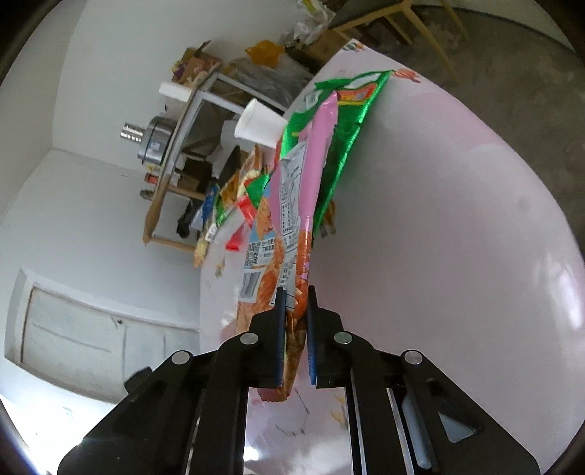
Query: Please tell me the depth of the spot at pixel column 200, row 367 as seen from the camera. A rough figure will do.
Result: 7 cm
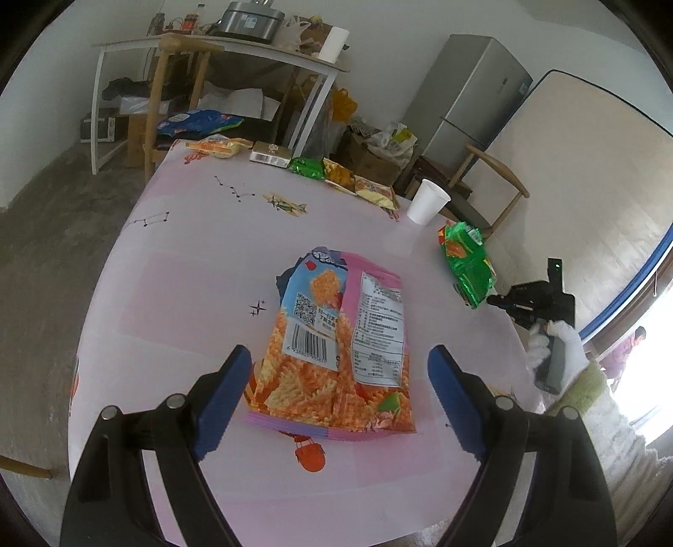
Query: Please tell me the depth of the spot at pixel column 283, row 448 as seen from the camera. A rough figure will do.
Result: 15 cm
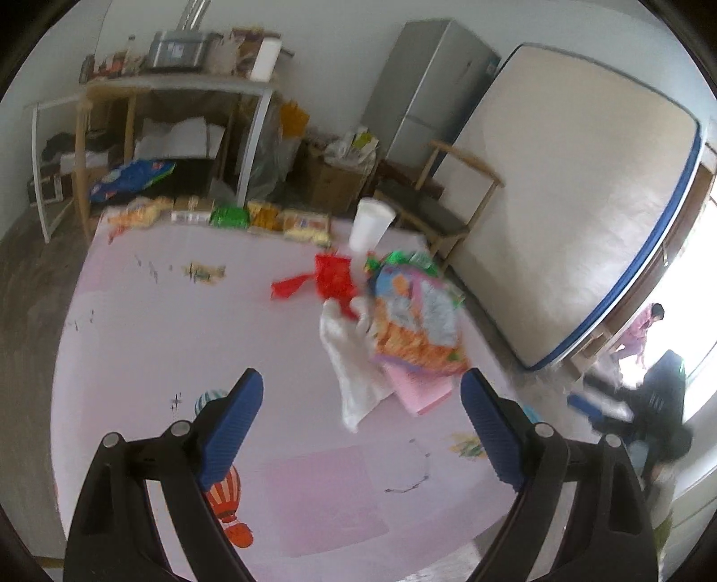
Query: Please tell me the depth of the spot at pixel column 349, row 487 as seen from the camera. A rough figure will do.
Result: 21 cm
